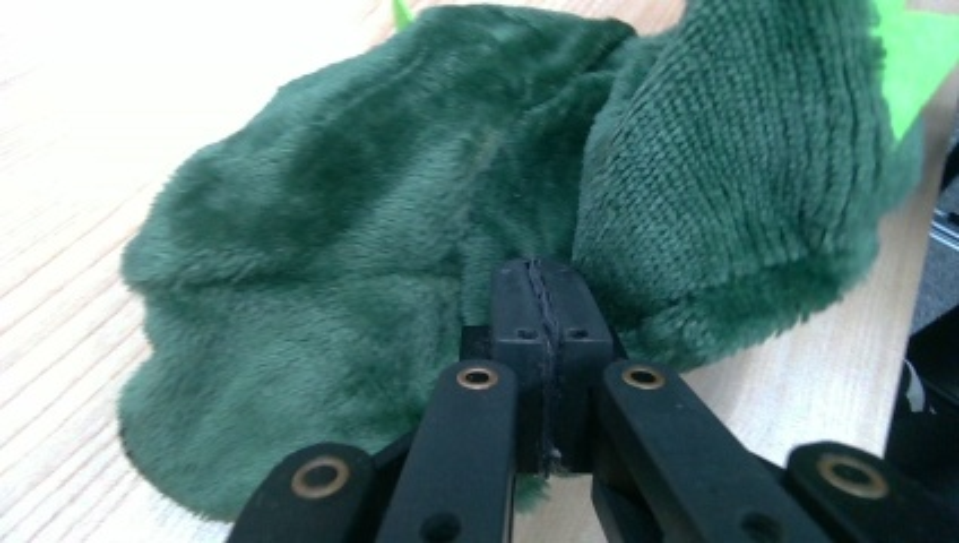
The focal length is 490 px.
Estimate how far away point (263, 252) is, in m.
0.115
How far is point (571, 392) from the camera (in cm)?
8.0
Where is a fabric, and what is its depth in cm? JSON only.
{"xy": [675, 159], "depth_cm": 8.8}
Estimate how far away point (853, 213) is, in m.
0.100
